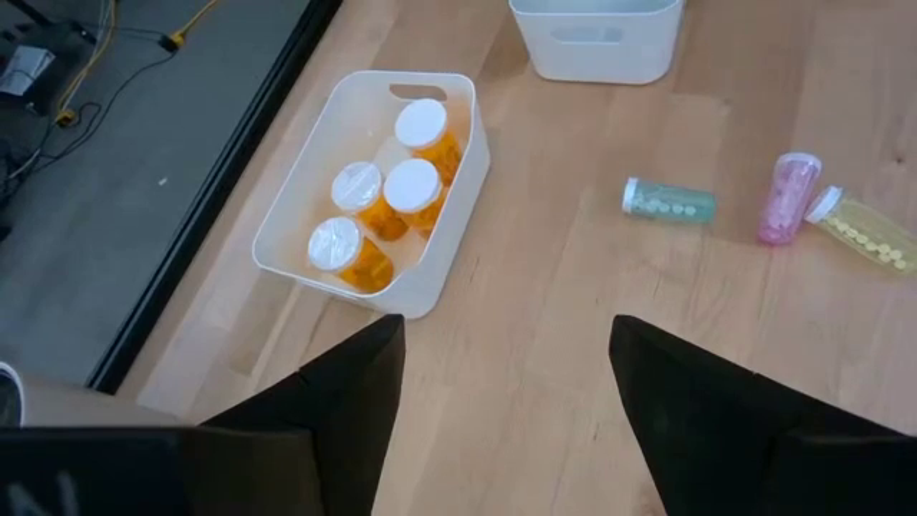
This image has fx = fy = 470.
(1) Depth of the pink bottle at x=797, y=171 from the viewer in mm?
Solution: About 324 mm
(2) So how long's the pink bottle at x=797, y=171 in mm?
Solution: About 68 mm
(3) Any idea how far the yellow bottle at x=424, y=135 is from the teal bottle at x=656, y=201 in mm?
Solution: About 190 mm
